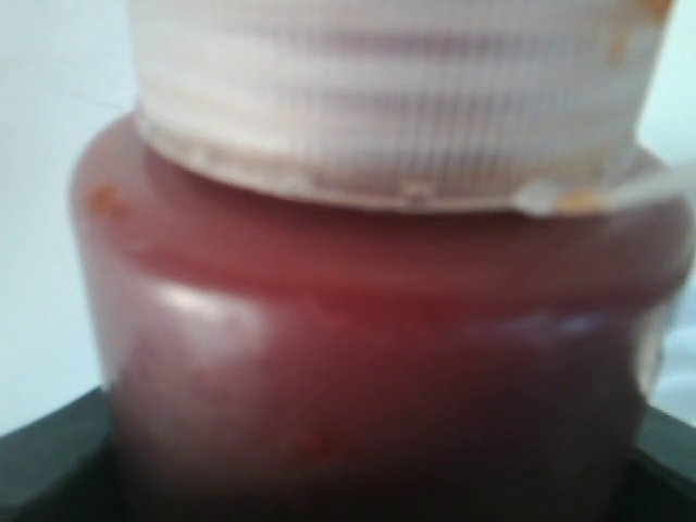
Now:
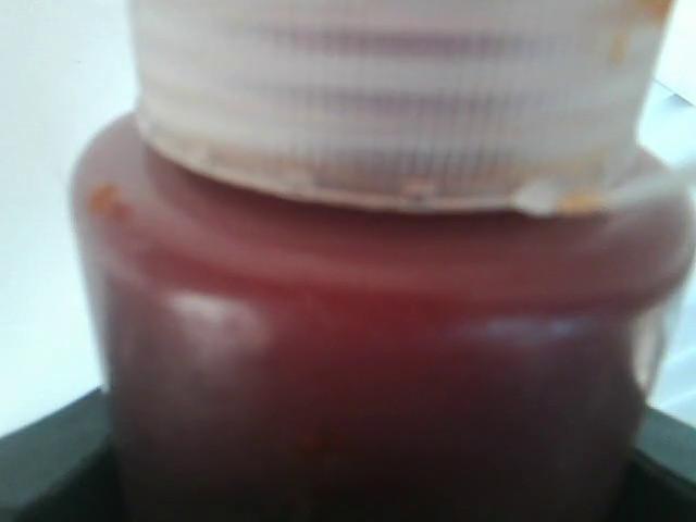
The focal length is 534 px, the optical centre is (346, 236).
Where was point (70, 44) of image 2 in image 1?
out of view
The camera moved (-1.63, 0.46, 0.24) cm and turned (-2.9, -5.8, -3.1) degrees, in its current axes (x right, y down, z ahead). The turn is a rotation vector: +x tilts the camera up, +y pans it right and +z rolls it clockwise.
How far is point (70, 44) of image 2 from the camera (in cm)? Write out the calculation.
In image 1: out of view, so can't triangulate
Depth by eye ≈ 29.9 cm
